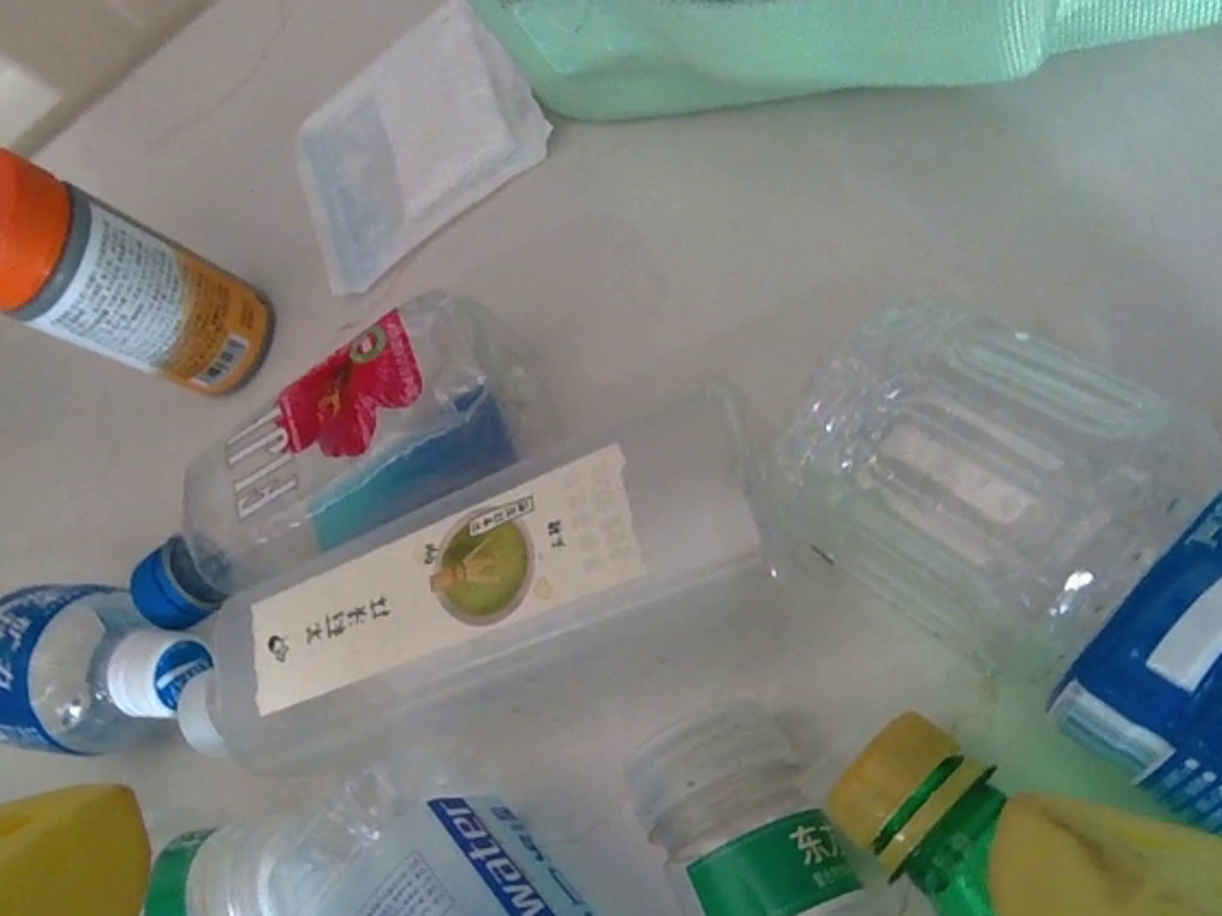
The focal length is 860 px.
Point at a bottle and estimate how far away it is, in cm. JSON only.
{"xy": [25, 241], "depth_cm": 27.5}
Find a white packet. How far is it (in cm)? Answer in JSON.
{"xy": [438, 121], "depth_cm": 32.9}
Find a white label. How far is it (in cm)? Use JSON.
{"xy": [549, 545], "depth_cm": 20.3}
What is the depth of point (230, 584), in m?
0.271
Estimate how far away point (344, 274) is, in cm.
33.9
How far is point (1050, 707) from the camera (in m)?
0.157
